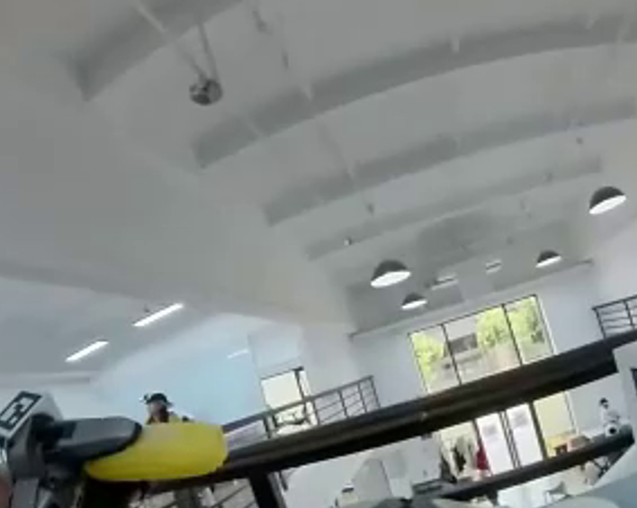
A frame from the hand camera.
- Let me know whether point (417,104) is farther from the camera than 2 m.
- yes
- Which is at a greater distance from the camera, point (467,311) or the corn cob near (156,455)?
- point (467,311)
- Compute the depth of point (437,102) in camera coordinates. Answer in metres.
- 3.54 m
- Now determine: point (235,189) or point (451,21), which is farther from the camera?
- point (235,189)
